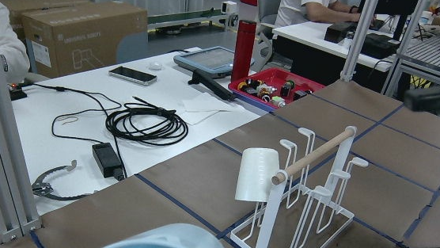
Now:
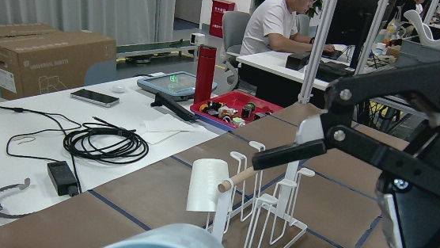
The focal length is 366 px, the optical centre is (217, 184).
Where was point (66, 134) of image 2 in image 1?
[108, 114]
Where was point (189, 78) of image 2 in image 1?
[226, 54]
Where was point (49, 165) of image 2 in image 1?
[94, 146]
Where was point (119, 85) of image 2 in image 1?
[155, 62]
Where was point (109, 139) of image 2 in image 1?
[150, 119]
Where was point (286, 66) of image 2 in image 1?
[325, 38]
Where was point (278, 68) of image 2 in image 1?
[316, 41]
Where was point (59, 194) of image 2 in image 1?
[105, 176]
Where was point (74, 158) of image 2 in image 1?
[117, 139]
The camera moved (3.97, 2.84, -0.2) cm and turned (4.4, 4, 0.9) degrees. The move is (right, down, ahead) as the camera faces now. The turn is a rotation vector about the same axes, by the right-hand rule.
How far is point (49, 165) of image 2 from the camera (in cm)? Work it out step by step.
Match in image 1: (94, 146)
Lens distortion: small
Without the rotation = (94, 146) rotated by (-4.4, -4, -0.9) degrees = (65, 176)
Shift in x = 65 − 49 = 16 px
Pixels from centre = 65 − 217 = -152 px
Depth = (focal length × move right − pixels from centre × move ahead) ÷ shift = (366 × 3.97 − (-152) × (-0.2)) ÷ 16 = (1453.02 − 30.4) ÷ 16 = 1422.62 ÷ 16 = 88.9 cm
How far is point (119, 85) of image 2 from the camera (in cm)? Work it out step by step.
Match in image 1: (155, 62)
Lens distortion: small
Without the rotation = (155, 62) rotated by (-4.4, -4, -0.9) degrees = (128, 92)
Shift in x = 128 − 119 = 9 px, too small to triangulate
Depth ≈ 145.9 cm
